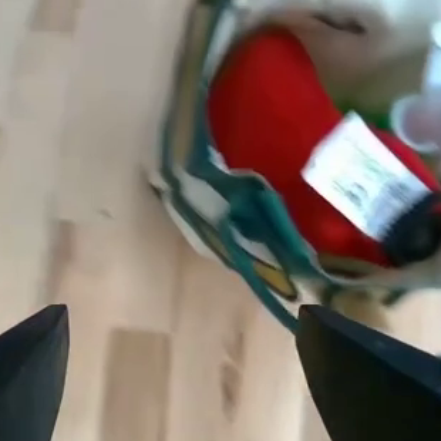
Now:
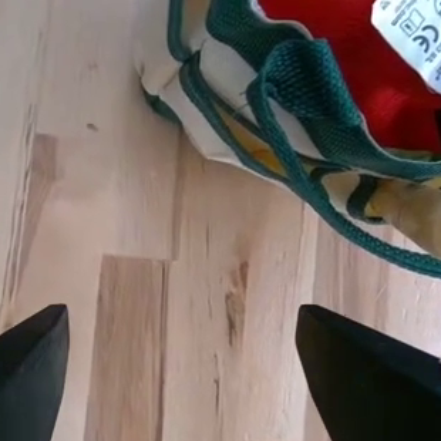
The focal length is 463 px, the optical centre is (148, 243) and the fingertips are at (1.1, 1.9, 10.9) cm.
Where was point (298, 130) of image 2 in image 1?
[261, 253]
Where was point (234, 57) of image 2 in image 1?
[208, 189]
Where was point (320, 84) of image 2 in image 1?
[273, 223]
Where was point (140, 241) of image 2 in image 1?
[144, 316]
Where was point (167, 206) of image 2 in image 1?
[169, 286]
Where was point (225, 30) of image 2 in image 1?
[198, 172]
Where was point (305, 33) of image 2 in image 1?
[260, 180]
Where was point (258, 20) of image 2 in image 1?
[220, 171]
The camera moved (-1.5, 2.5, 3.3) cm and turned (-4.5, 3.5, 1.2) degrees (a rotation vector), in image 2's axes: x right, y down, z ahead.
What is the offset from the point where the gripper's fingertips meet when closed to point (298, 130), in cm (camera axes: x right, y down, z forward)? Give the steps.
In image 1: (261, 253)
Lens distortion: small
Without the rotation = (261, 253) rotated by (4.5, -3.5, -1.2) degrees = (231, 215)
Parallax in y = 215 − 130 = 85 px
Pixels from centre = 215 − 243 = -28 px
Depth = (focal length × move down − pixels from centre × move ahead) ÷ parallax = (463 × 2.5 − (-28) × 3.3) ÷ 85 = (1157.5 − (-92.4)) ÷ 85 = 1249.9 ÷ 85 = 14.7 cm
Right of the camera = (x − centre x) × depth ÷ focal length = (298 − 148) × 14.7 ÷ 463 = 4.8 cm
Down from the camera = (y − centre y) × depth ÷ focal length = (130 − 243) × 14.7 ÷ 463 = -3.6 cm
Offset = (right, down, depth) − fingertips = (4.8, -3.6, 14.7) − (1.1, 1.9, 10.9) = (3.7, -5.5, 3.8) cm
Between the fingers? no
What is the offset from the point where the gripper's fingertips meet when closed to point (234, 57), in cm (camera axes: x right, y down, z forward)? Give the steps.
In image 1: (208, 189)
Lens distortion: small
Without the rotation = (208, 189) rotated by (4.5, -3.5, -1.2) degrees = (178, 151)
Parallax in y = 151 − 57 = 94 px
Pixels from centre = 151 − 243 = -92 px
Depth = (focal length × move down − pixels from centre × move ahead) ÷ parallax = (463 × 2.5 − (-92) × 3.3) ÷ 94 = (1157.5 − (-303.6)) ÷ 94 = 1461.1 ÷ 94 = 15.5 cm
Right of the camera = (x − centre x) × depth ÷ focal length = (234 − 148) × 15.5 ÷ 463 = 2.9 cm
Down from the camera = (y − centre y) × depth ÷ focal length = (57 − 243) × 15.5 ÷ 463 = -6.2 cm
Offset = (right, down, depth) − fingertips = (2.9, -6.2, 15.5) − (1.1, 1.9, 10.9) = (1.8, -8.1, 4.6) cm
Between the fingers? no
